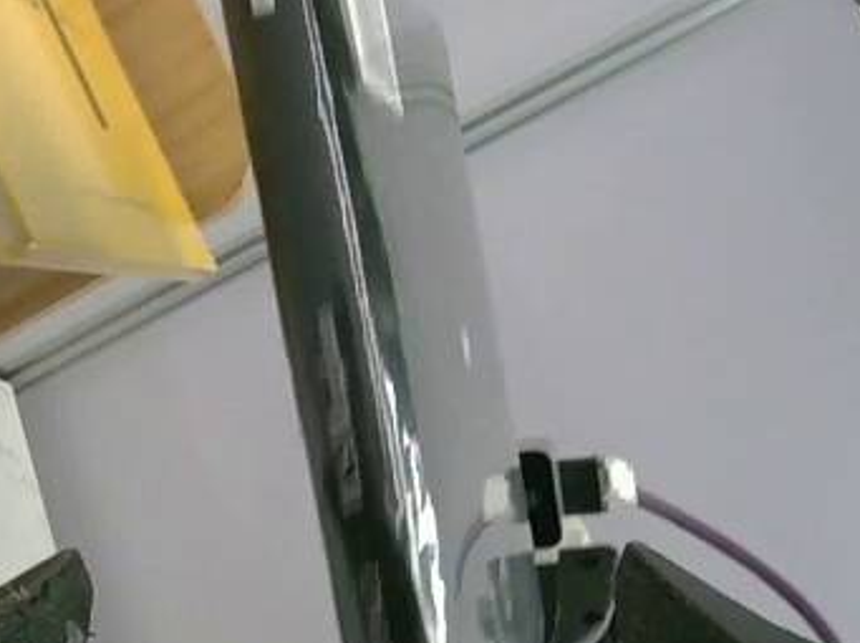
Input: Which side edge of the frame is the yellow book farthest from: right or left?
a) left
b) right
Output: b)
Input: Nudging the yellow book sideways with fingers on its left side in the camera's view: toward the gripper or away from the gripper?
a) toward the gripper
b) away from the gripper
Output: a)
